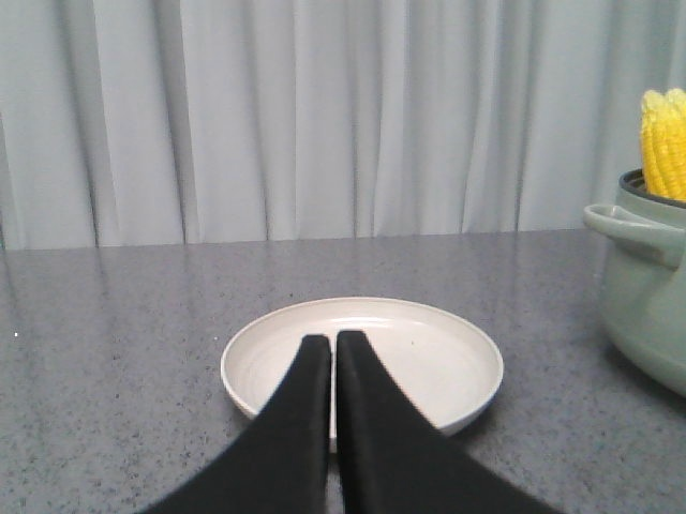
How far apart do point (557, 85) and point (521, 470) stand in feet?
1.939

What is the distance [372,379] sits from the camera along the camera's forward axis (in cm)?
9.4

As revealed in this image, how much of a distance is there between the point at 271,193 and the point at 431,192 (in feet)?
0.776

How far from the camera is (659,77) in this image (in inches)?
29.59

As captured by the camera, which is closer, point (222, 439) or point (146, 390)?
point (222, 439)

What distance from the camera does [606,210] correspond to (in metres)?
0.379

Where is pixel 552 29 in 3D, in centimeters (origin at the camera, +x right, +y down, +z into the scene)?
(30.0, -28.1, 72.7)

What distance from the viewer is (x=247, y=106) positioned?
73.8cm

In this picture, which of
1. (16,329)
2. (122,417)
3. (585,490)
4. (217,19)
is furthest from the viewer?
(217,19)

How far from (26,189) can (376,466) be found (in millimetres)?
807

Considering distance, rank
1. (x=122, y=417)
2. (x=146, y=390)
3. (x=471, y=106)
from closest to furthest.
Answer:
(x=122, y=417), (x=146, y=390), (x=471, y=106)

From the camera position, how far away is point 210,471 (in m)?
0.068

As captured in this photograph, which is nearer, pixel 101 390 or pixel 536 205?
pixel 101 390

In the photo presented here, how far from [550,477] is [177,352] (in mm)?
297

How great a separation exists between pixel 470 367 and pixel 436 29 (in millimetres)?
511

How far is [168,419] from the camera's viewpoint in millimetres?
363

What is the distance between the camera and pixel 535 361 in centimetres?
42.2

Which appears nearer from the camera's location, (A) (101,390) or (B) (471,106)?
(A) (101,390)

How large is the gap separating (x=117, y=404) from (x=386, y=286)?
11.99 inches

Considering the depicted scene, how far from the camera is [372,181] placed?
78.1cm

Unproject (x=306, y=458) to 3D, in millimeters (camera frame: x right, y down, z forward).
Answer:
(-3, 29, 71)

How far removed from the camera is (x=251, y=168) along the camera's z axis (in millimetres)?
760

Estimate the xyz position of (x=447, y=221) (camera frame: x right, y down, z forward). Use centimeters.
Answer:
(17.6, -2.3, 80.2)
